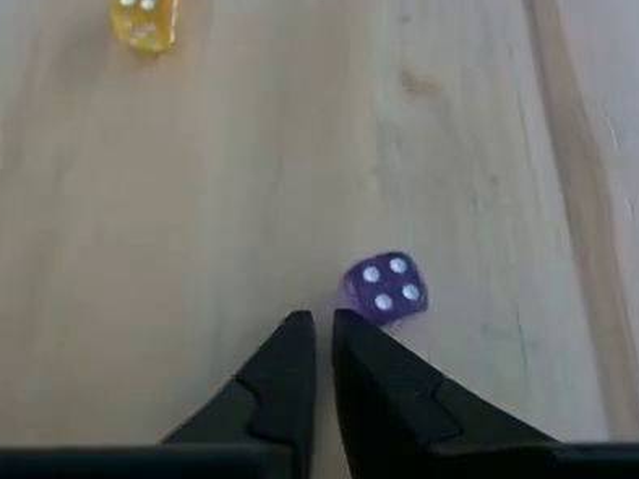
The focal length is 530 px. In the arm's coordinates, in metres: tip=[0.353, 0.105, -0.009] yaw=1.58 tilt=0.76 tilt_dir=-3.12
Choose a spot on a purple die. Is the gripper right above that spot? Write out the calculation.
Purple die: pixel (385, 288)
Spot straight below the gripper: (332, 343)
Error right in the picture ~ 0.010 m
Error up in the picture ~ 0.009 m
Picture right, in the arm's axes = (cos(yaw), sin(yaw)) = (cos(1.58), sin(1.58)) = (-0.009, 1.000)
Picture up, in the arm's axes = (-sin(yaw), cos(yaw)) = (-1.000, -0.009)
Move = error right * picture right + error up * picture up = 0.010 * (-0.009, 1.000) + 0.009 * (-1.000, -0.009) = (-0.009, 0.010) m
Goal = tip + move = (0.353, 0.105) + (-0.009, 0.010) = (0.344, 0.115) m
Length of the move = sqrt((-0.009)**2 + 0.010**2) = 0.013 m
Lined up (within 0.02 m)? 0.013 < 0.02, so yes
